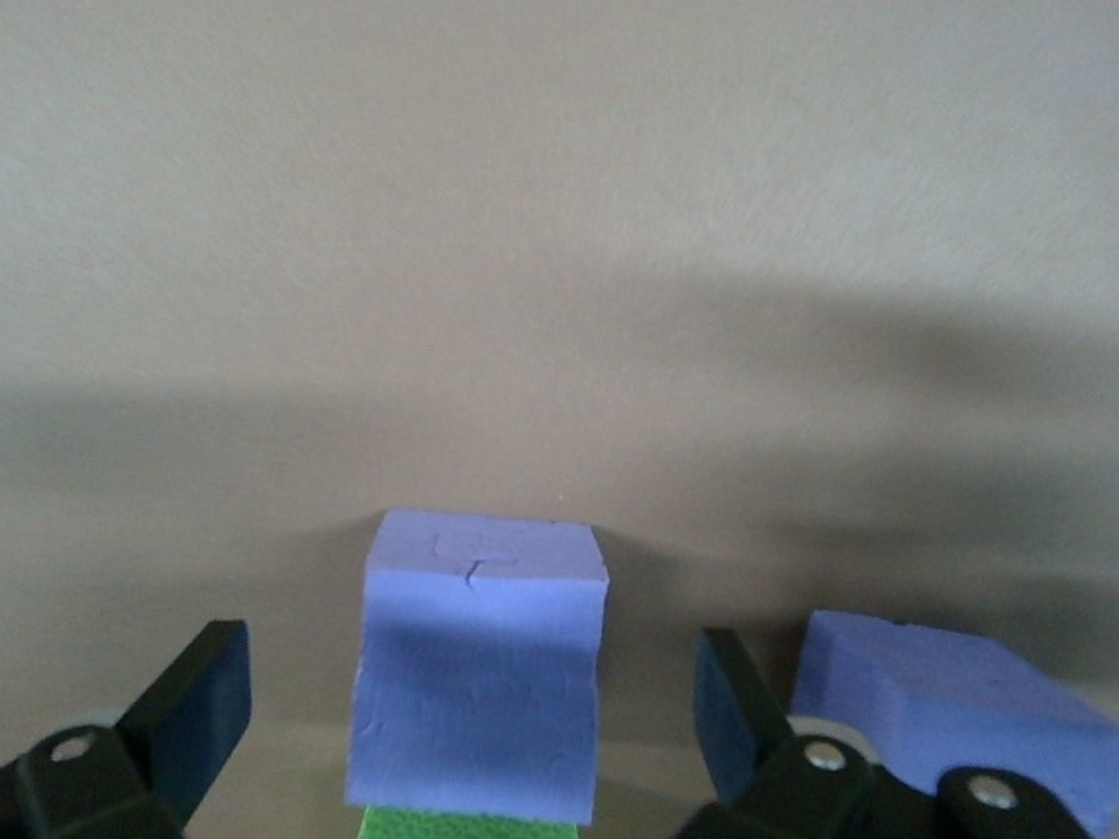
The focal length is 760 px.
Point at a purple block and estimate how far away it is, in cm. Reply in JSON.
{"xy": [483, 608], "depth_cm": 17.2}
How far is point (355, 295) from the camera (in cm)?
22.9
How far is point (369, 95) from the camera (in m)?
0.23
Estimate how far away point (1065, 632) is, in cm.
24.1
